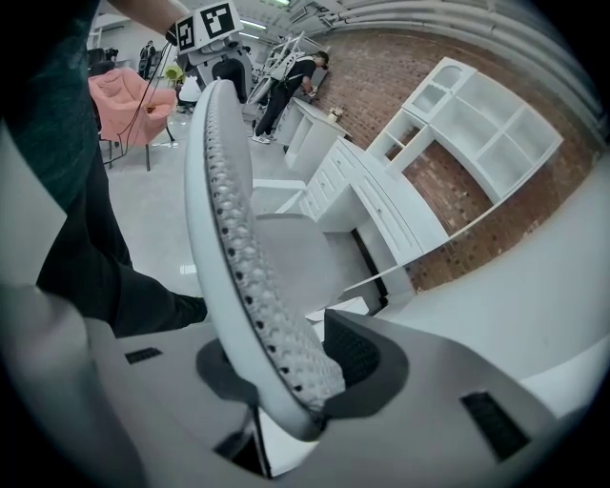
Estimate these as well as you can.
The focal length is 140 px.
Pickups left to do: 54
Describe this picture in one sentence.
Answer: A fisheye view from a gripper shows it holding a light-coloured item with a bumpy surface in a room with white desks, a pink armchair, a brick wall and people standing nearby.
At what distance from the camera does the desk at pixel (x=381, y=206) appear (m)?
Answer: 0.728 metres
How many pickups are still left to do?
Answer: 54 pickups
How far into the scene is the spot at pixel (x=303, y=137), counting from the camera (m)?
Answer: 1.525 metres
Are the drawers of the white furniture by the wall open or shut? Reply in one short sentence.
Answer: The drawers look shut.
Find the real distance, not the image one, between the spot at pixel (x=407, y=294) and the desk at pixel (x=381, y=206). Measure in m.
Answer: 0.966 metres
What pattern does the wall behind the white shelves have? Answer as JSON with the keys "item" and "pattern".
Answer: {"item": "wall", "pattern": "brick"}
